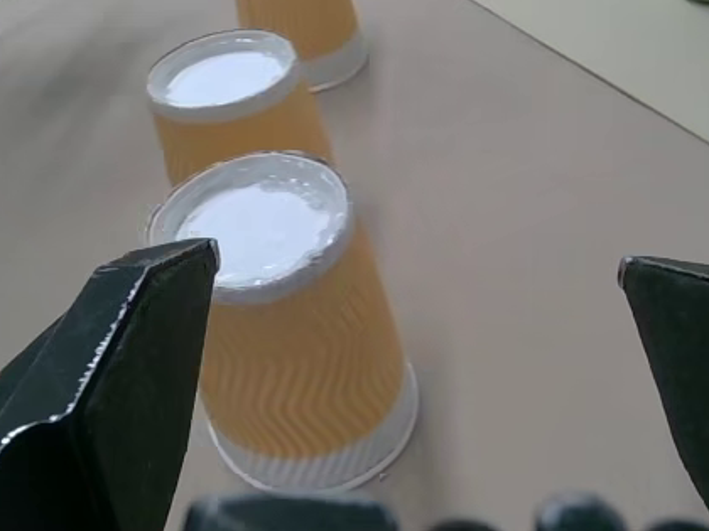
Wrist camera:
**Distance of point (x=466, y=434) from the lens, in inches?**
8.7 in

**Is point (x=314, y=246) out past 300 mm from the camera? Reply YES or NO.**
NO

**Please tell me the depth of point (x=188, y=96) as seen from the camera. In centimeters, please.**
21.9 cm

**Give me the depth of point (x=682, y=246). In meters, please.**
0.263 m

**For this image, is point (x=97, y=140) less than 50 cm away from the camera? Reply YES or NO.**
YES

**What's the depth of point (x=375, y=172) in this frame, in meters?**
0.324 m

